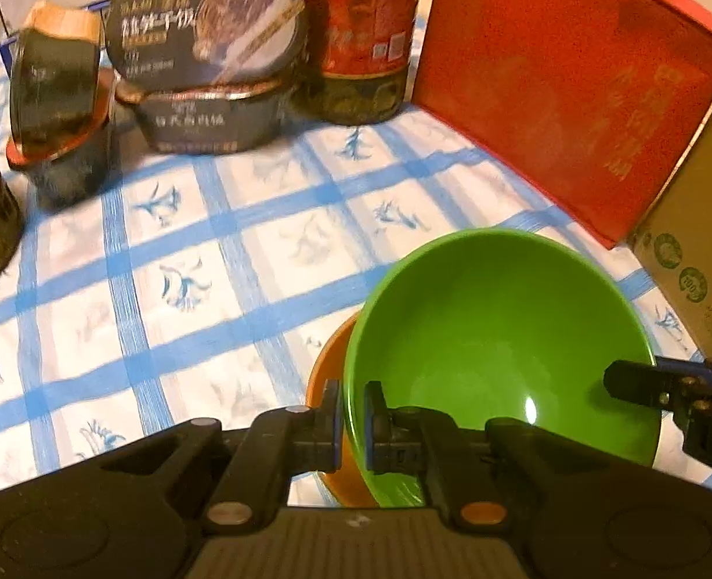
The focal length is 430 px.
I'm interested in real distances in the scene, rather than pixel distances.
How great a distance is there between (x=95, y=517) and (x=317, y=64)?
0.502m

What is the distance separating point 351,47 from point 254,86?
118mm

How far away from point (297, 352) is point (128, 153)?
341 millimetres

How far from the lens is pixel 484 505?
0.062m

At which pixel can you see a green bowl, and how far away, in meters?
(495, 335), 0.221 meters

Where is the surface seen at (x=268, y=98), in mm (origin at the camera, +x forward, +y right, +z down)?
(421, -92, -202)

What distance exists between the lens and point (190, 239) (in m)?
0.404

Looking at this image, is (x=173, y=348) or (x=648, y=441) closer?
(x=648, y=441)

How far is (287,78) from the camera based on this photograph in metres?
0.424

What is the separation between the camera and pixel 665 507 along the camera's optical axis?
0.052m

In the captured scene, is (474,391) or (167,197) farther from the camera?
(167,197)

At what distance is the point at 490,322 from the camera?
219mm

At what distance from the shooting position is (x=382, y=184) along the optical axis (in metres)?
0.462

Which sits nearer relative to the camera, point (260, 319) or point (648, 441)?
point (648, 441)

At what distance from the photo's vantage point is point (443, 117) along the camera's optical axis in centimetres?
53.1

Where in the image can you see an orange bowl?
[325,370]

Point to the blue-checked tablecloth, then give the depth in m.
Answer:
(148, 277), 0.378 m

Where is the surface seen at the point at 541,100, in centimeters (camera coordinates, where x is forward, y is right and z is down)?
(40.4, 20.0, -20.3)

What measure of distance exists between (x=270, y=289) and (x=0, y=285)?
12.39 inches

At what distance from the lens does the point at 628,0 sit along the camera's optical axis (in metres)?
0.258
